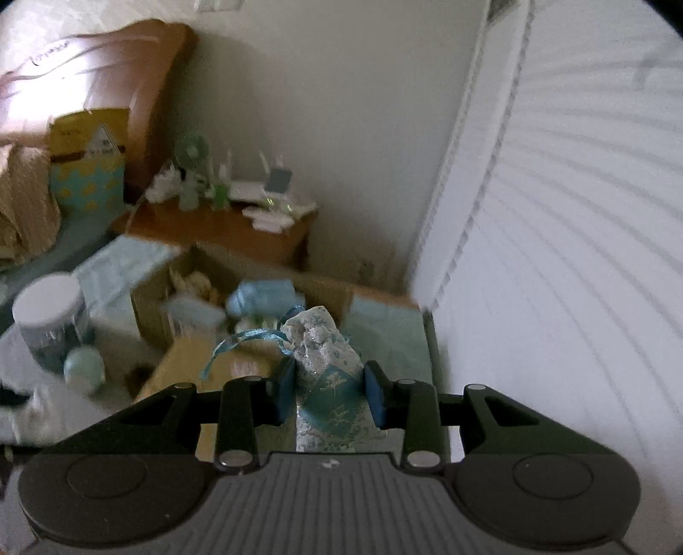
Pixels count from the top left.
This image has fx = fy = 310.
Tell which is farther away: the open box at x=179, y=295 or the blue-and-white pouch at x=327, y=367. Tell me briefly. The open box.
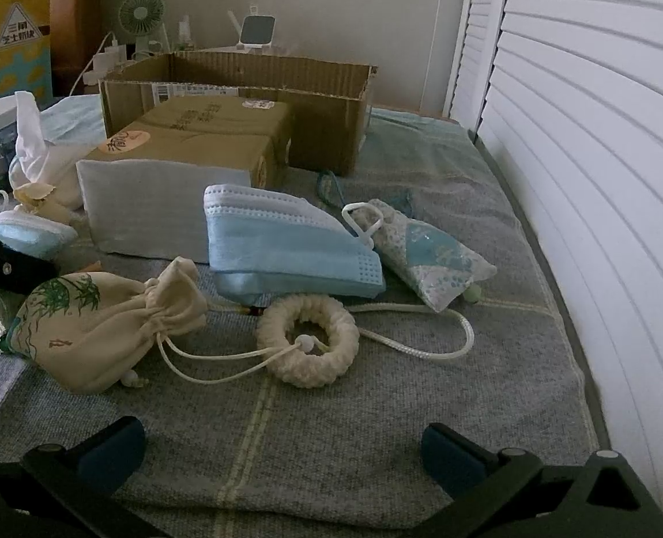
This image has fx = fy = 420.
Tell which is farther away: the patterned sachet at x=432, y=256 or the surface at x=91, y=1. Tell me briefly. The surface at x=91, y=1.
